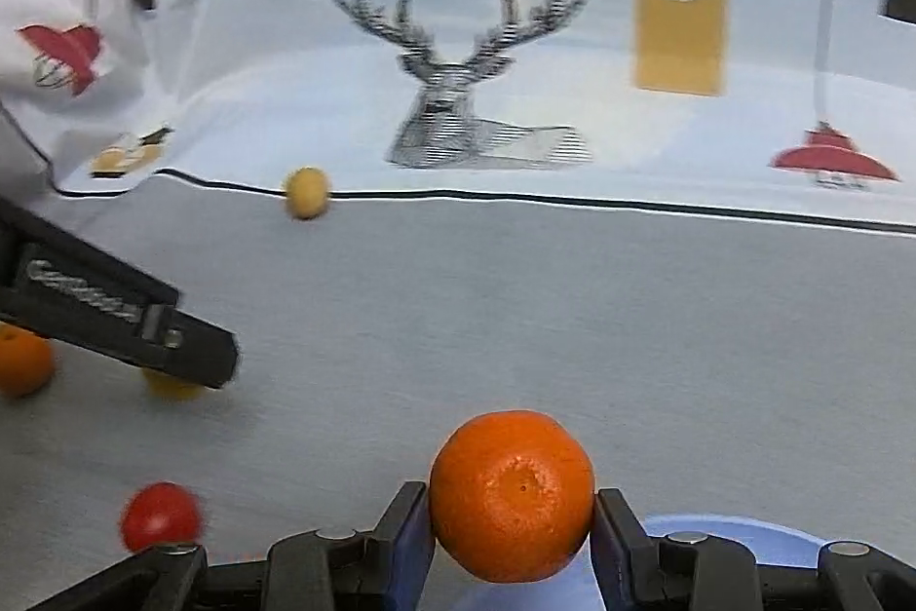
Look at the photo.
the orange at column 512, row 486 grasp width:
3.1 cm
the orange at column 512, row 486 z distance from camera:
13.2 cm
